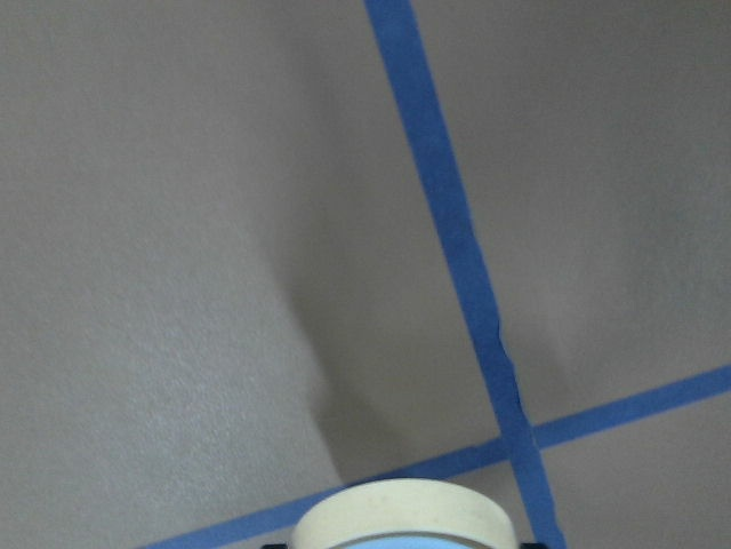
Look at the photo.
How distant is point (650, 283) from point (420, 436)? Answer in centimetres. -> 8.9 centimetres
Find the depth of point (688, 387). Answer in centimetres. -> 18.0 centimetres
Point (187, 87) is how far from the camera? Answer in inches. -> 5.3 inches
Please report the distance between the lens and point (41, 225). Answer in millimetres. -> 147 millimetres
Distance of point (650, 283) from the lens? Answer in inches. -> 6.5 inches
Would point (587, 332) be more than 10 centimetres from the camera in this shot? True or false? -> true
